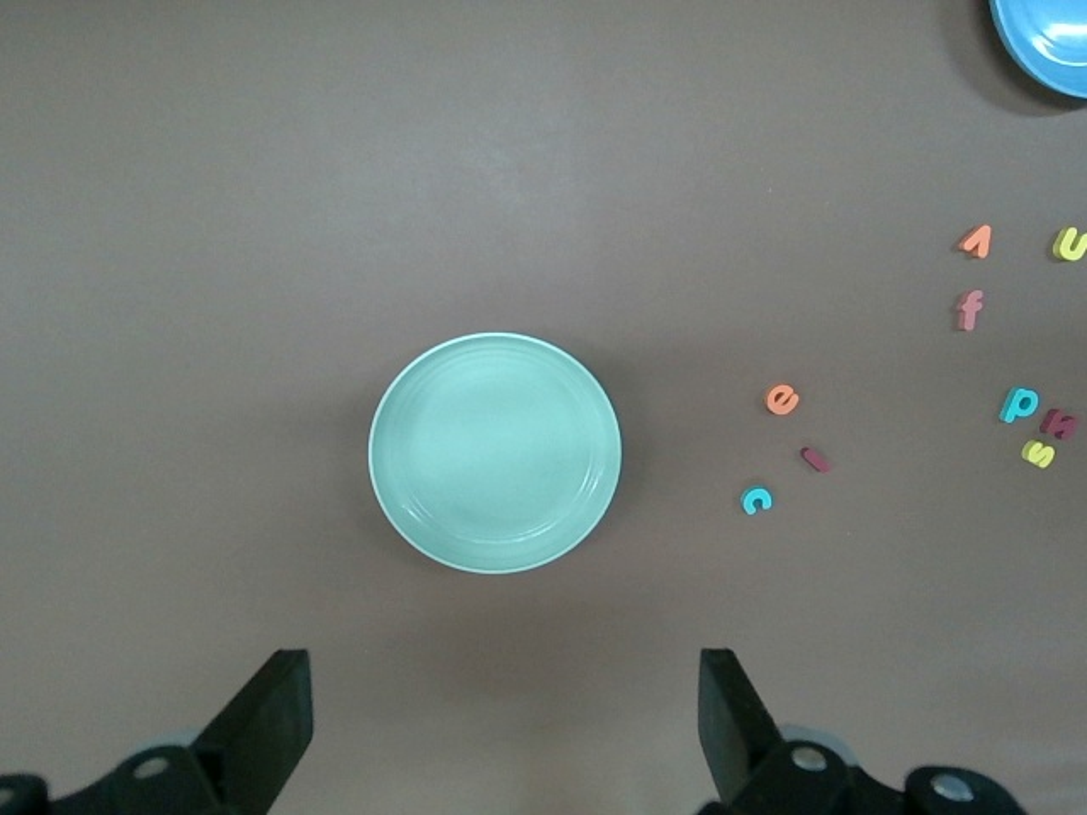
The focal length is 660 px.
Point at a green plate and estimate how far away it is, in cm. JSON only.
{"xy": [496, 449], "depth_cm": 53.7}
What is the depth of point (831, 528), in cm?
58.3
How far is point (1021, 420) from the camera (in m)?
0.574
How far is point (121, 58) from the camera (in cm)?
45.5
